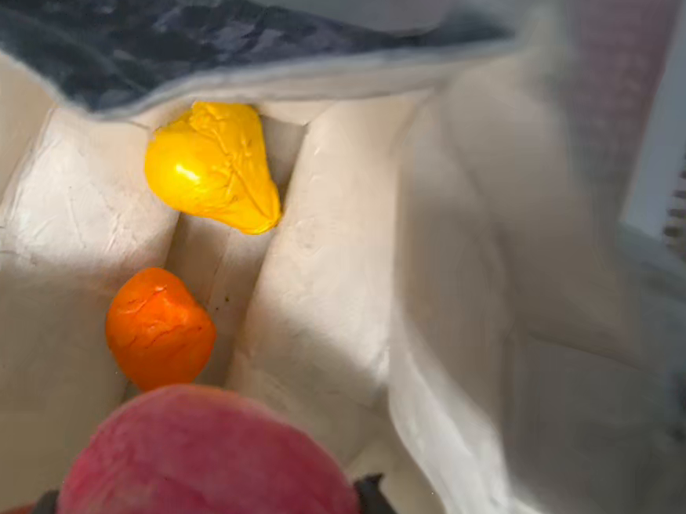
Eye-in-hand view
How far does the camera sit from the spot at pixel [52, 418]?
11.9 inches
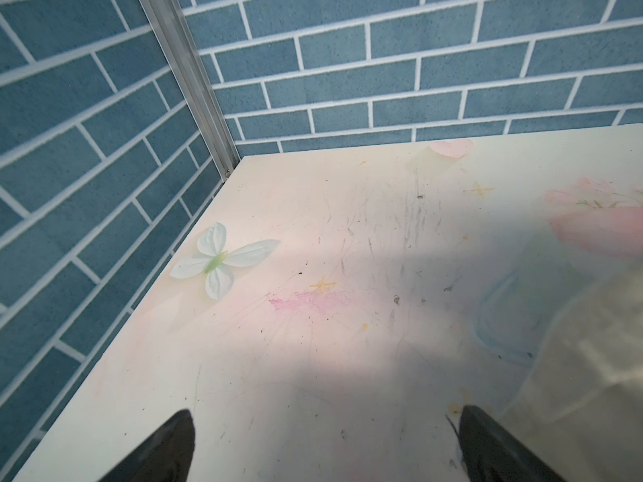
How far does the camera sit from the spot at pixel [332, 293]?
9.1 inches
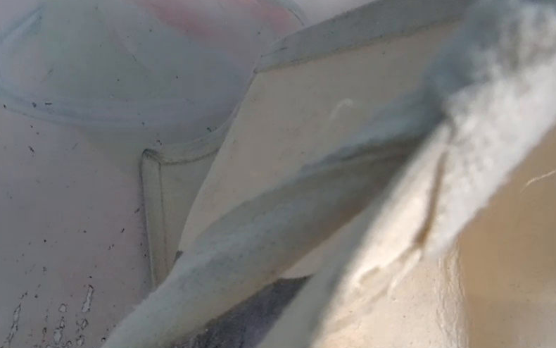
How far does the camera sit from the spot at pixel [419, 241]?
2.8 inches
